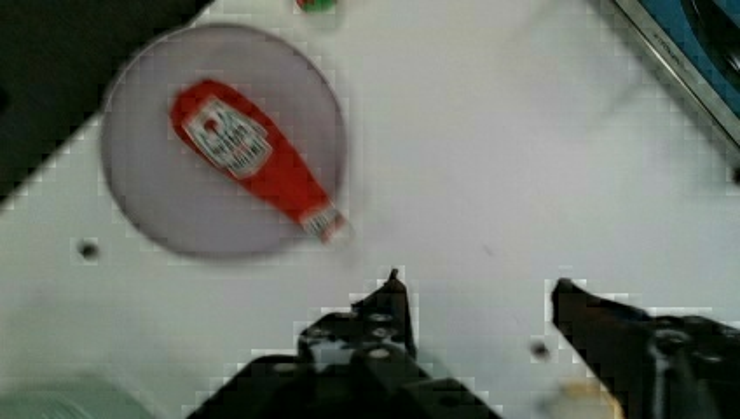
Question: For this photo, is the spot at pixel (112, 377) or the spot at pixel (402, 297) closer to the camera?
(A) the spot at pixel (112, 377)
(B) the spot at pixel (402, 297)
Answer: B

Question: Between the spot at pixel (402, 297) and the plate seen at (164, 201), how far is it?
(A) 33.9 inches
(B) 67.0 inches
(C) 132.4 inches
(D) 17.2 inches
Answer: D

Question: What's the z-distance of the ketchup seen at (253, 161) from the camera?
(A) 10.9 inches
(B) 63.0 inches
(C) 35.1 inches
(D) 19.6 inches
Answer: D

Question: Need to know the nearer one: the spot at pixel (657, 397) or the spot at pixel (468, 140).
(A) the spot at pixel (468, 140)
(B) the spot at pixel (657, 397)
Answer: B

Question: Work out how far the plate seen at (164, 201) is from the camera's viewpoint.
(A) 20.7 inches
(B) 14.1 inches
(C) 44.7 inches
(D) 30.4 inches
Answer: A

